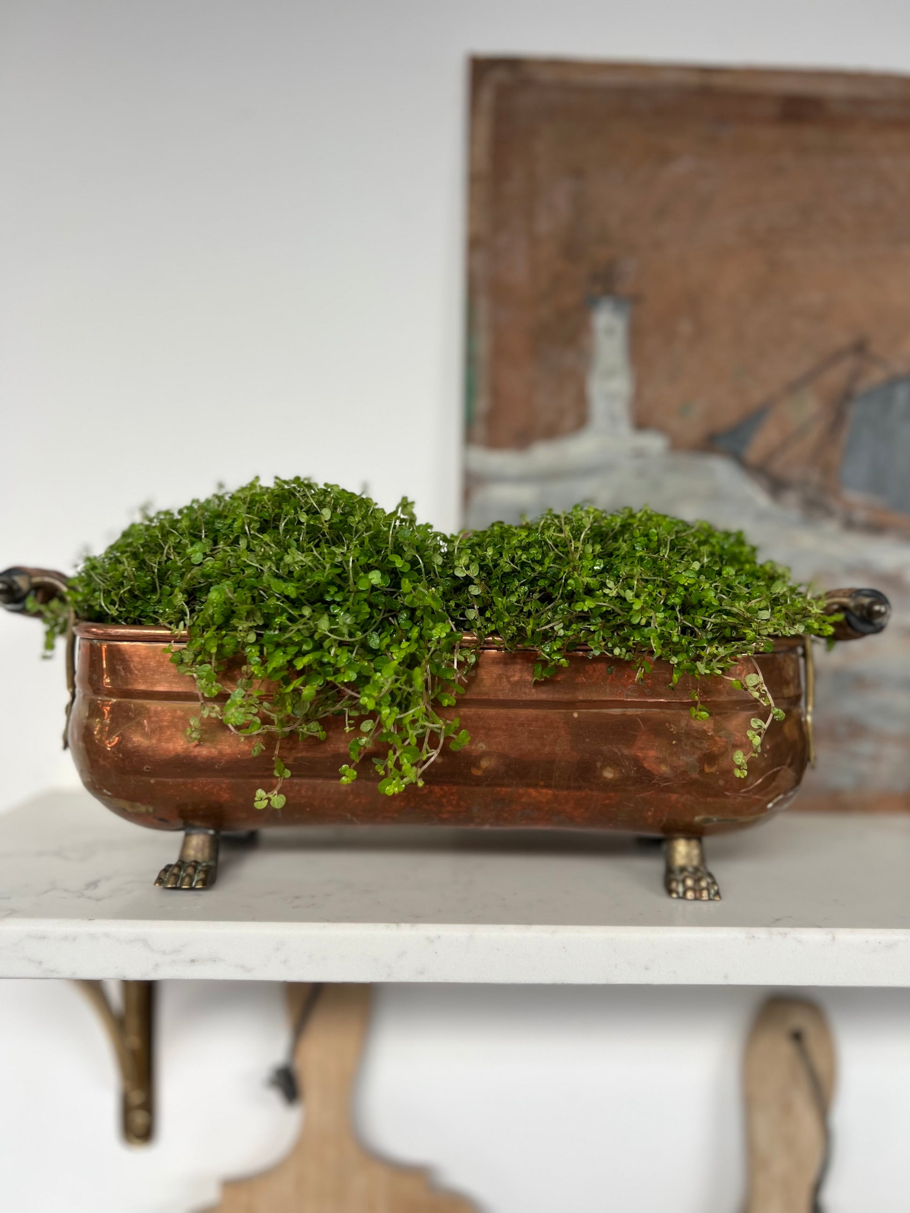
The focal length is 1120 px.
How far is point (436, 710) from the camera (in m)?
0.47
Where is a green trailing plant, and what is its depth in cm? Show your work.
Position in the image: (411, 612)
Edges: (41, 612), (818, 612)
Size in pixels = 818 − 41 = 777 px
Real size ≈ 32.3 cm
Depth = focal length × real size / size in pixels = 1120 × 32.3 / 777 = 46.6 cm
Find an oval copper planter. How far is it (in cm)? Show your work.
Position in the image: (488, 781)
Edges: (69, 739), (803, 751)
Size in pixels = √((803 − 69)² + (751 − 739)²) = 734 px
Real size ≈ 31.4 cm
Depth = focal length × real size / size in pixels = 1120 × 31.4 / 734 = 47.9 cm
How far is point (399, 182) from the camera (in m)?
0.66
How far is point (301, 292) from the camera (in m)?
0.66
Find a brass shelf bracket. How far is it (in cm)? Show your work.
Position in the image: (130, 1052)
Edges: (120, 983), (145, 1144)
Size in pixels = √((145 − 120)² + (1144 − 983)²) = 163 px
Real size ≈ 9.1 cm
Depth = focal length × real size / size in pixels = 1120 × 9.1 / 163 = 62.5 cm
